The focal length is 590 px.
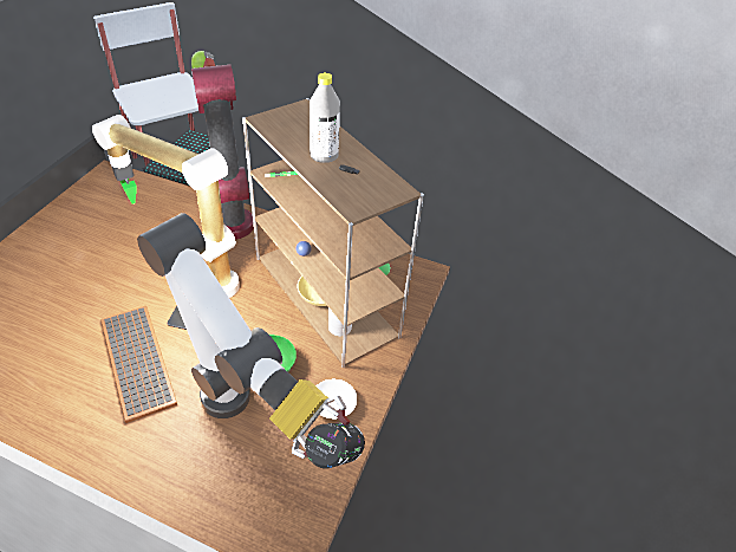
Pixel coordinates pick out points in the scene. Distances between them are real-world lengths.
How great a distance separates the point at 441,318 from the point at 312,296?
3.731ft

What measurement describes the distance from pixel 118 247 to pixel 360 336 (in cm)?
85.1

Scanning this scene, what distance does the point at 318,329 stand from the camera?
1657mm

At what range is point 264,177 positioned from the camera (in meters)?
1.591

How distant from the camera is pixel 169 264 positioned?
1.152 meters

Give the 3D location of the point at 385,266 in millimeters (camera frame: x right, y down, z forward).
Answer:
(53, -29, 1791)

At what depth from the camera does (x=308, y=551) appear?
1.244 meters

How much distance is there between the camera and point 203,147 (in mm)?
2654

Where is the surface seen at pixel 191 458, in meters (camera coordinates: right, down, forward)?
(-0.418, 0.431, 1.369)

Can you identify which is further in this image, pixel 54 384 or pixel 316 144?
pixel 54 384

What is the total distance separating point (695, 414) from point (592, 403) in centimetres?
40.8

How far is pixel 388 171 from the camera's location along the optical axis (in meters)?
1.359

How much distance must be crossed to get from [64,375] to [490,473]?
5.016 feet

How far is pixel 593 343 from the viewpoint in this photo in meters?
2.703

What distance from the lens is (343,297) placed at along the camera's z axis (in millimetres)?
1524

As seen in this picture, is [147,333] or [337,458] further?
[147,333]

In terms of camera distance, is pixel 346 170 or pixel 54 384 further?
pixel 54 384
